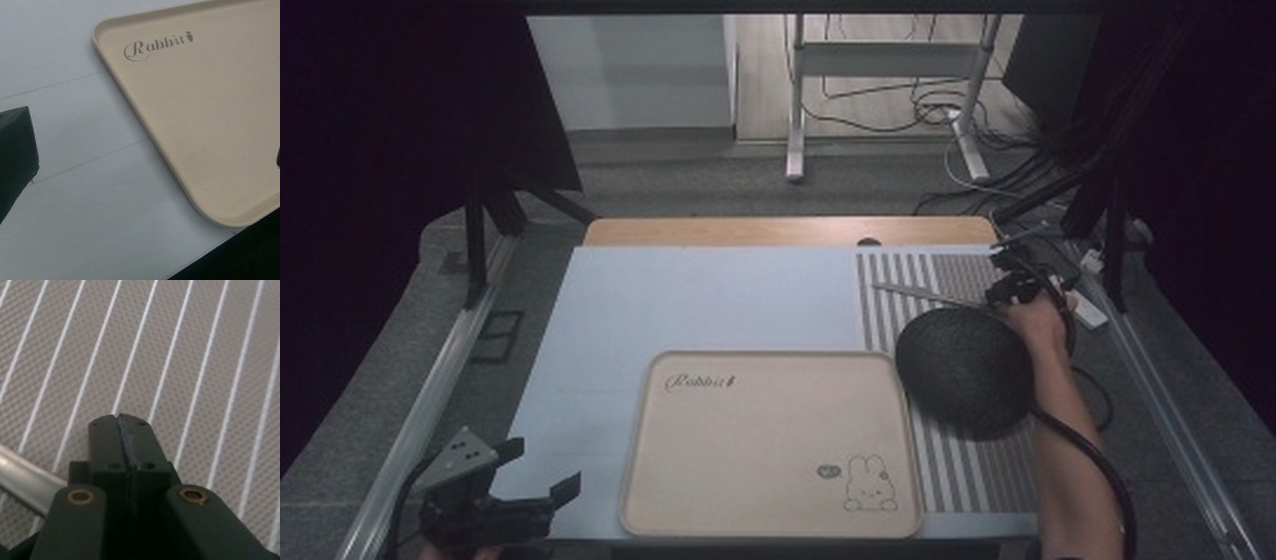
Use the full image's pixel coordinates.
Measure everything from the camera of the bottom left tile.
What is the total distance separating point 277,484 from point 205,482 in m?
0.026

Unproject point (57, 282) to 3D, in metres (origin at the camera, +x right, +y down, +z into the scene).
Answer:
(-0.030, -0.051, 0.119)

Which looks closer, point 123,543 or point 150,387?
point 123,543

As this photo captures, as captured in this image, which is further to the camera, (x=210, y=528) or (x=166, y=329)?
(x=166, y=329)

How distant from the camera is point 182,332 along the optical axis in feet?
0.412

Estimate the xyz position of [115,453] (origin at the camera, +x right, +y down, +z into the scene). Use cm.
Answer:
(-0.6, 0.8, 8.1)

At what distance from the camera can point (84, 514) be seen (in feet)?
0.207

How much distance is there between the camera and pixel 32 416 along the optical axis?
108 millimetres

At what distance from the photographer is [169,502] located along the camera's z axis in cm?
7.1

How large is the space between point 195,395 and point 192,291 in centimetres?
4.0

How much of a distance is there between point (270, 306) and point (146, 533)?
10.2 centimetres

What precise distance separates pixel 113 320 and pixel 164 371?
2.6 cm

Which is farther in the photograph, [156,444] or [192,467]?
[192,467]

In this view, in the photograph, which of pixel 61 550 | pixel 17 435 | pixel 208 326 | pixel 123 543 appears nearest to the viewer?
pixel 61 550

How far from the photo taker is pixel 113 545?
75mm

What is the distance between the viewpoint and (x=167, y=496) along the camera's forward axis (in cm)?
7.3

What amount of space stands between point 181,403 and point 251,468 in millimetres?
33

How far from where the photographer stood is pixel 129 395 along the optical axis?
0.117 m

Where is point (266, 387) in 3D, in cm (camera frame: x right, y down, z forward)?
(4.5, -1.2, 12.9)

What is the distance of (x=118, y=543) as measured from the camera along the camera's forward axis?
76 mm

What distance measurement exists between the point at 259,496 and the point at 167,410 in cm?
4.2

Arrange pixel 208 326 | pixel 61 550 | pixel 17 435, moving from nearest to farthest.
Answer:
1. pixel 61 550
2. pixel 17 435
3. pixel 208 326

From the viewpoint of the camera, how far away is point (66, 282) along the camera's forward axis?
4.71 inches
